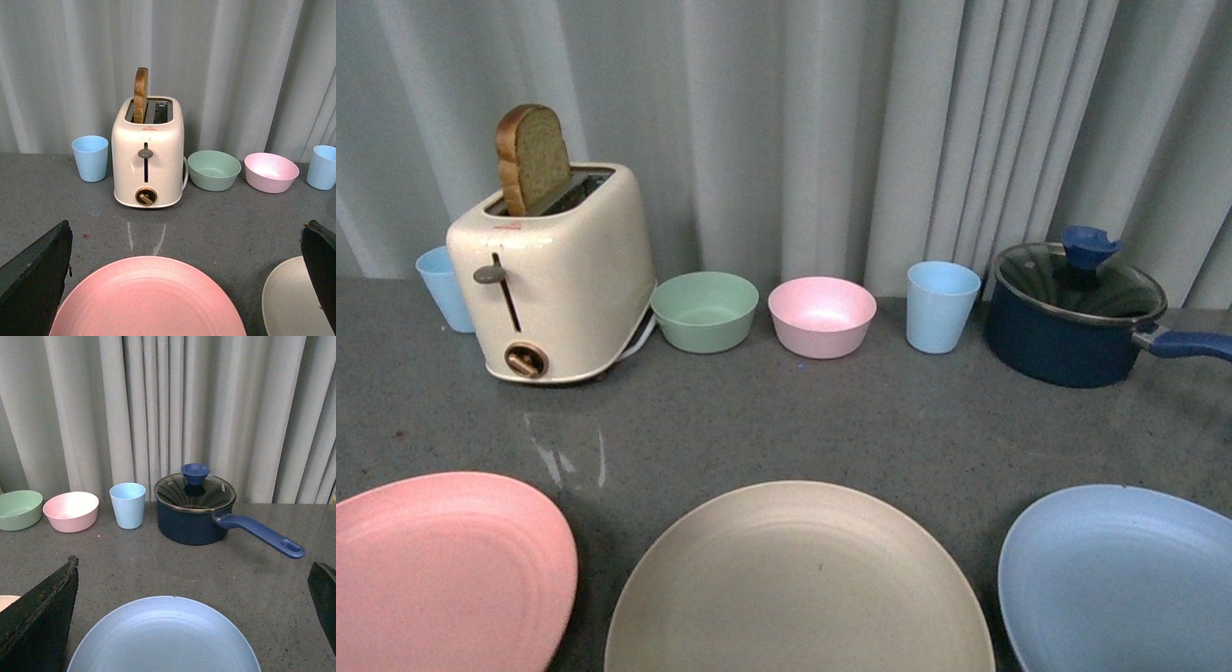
**Tell me the sideways distance I'd have to cover to line up with the pink plate at (148, 297).**
left by 2.6 centimeters

**Find how much the pink plate at (148, 297) is above or below the end effector axis, per the wrist camera.**
down by 27.6 centimeters

**How far to go forward till I'm level with the pink plate at (148, 297)?**
approx. 17.1 centimeters

